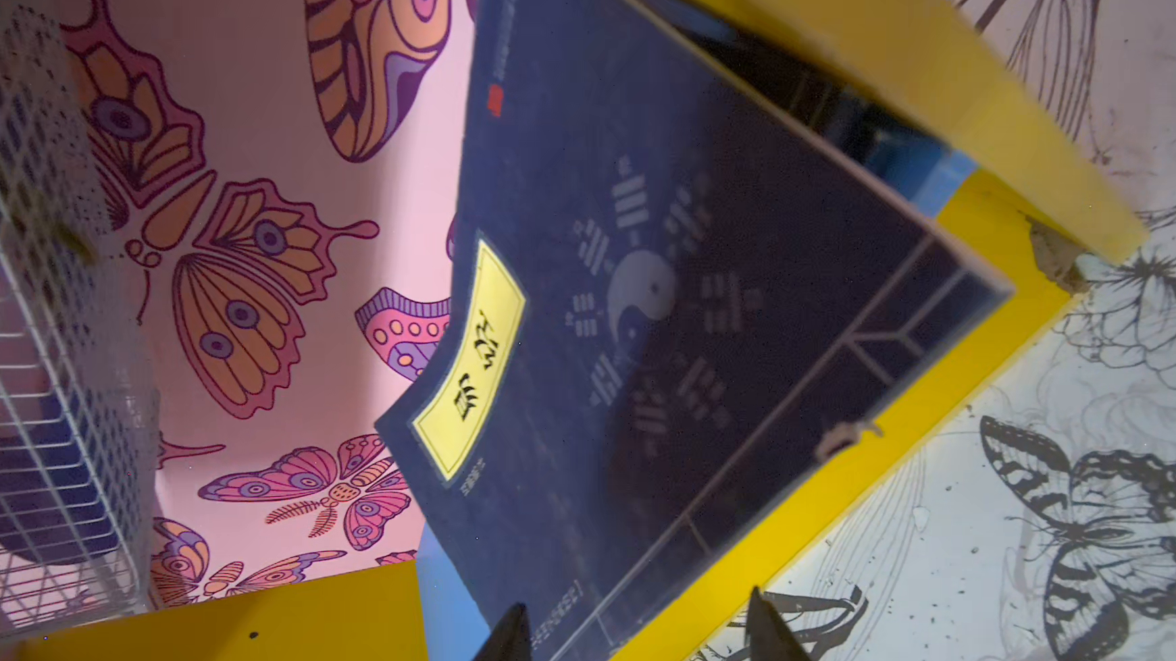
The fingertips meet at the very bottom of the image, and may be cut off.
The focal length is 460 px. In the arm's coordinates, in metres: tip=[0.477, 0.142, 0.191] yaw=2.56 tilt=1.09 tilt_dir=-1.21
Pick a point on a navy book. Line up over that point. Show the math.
Navy book: pixel (646, 341)
Where the gripper would land: (989, 513)
Error right in the picture ≈ -0.004 m
Error up in the picture ≈ 0.057 m
Picture right, in the arm's axes = (cos(yaw), sin(yaw)) = (cos(2.56), sin(2.56)) = (-0.836, 0.549)
Picture up, in the arm's axes = (-sin(yaw), cos(yaw)) = (-0.549, -0.836)
Move = error right × picture right + error up × picture up = -0.004 × (-0.836, 0.549) + 0.057 × (-0.549, -0.836) = (-0.028, -0.050) m
New position = tip + move = (0.477, 0.142) + (-0.028, -0.050) = (0.449, 0.092) m
Distance to move = √((-0.028)² + (-0.050)²) = 0.057 m
Lined up before the move (within 0.02 m)? 0.057 ≥ 0.02, so no
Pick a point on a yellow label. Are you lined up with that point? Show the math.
Yellow label: pixel (448, 425)
Where the gripper would land: (989, 513)
Error right in the picture ≈ -0.118 m
Error up in the picture ≈ 0.036 m
Picture right, in the arm's axes = (cos(yaw), sin(yaw)) = (cos(2.56), sin(2.56)) = (-0.836, 0.549)
Picture up, in the arm's axes = (-sin(yaw), cos(yaw)) = (-0.549, -0.836)
Move = error right × picture right + error up × picture up = -0.118 × (-0.836, 0.549) + 0.036 × (-0.549, -0.836) = (0.079, -0.095) m
New position = tip + move = (0.477, 0.142) + (0.079, -0.095) = (0.556, 0.047) m
Distance to move = √(0.079² + (-0.095)²) = 0.124 m
Lined up (within 0.02 m)? 0.124 ≥ 0.02, so no
